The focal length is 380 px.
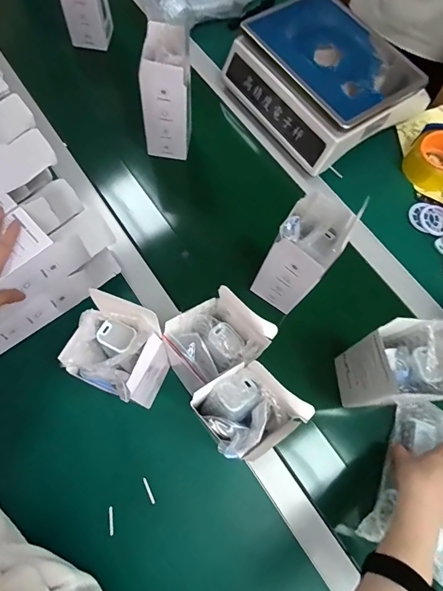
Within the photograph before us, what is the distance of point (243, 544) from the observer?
498 millimetres

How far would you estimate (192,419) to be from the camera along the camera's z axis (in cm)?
56.4

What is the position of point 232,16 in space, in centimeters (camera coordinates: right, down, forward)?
(2.2, -58.8, 79.8)

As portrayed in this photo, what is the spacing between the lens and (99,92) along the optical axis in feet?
2.835

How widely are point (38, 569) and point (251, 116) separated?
29.26 inches

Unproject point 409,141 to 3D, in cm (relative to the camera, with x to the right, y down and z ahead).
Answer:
(35.8, -29.4, 73.7)

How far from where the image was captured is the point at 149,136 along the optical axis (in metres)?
0.646

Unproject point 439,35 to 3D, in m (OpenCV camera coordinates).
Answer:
(0.427, -0.512, 0.761)

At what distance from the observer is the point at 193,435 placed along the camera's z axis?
21.96 inches

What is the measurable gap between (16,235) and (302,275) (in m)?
0.361

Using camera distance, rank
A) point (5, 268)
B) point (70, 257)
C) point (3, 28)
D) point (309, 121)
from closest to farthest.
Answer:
point (5, 268) < point (70, 257) < point (309, 121) < point (3, 28)

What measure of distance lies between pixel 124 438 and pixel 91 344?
0.214 metres

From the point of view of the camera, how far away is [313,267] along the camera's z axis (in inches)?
17.98

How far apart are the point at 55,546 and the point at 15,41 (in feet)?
5.016

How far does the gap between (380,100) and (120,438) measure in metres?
0.659

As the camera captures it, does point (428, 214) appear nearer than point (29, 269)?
No

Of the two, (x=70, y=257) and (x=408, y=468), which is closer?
(x=408, y=468)

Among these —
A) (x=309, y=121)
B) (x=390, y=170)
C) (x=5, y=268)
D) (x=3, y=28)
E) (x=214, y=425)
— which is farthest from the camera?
(x=3, y=28)

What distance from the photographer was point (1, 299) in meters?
0.452

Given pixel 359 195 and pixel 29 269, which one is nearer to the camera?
pixel 29 269

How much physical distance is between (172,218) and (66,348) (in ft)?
1.893

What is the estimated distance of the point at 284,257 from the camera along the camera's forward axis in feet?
1.573

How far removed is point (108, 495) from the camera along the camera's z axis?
0.519 meters
